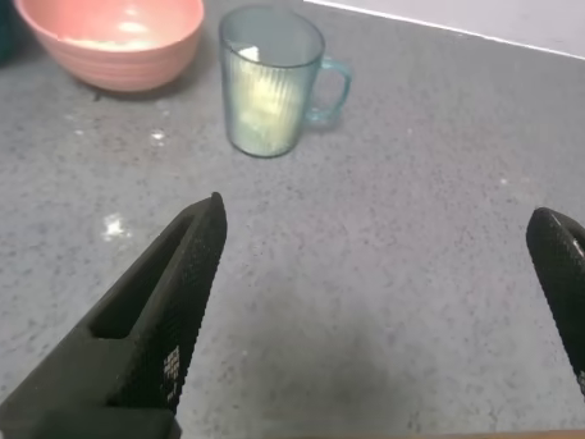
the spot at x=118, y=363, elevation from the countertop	0.227 meters.
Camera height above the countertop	0.301 meters.
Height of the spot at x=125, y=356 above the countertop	0.227 meters.
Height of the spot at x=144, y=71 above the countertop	0.049 meters.
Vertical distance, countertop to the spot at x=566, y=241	0.234 meters.
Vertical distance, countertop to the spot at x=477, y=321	0.000 meters.
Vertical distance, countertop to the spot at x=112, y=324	0.221 meters.
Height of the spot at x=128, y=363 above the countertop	0.228 meters.
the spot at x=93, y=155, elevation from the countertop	0.000 meters.
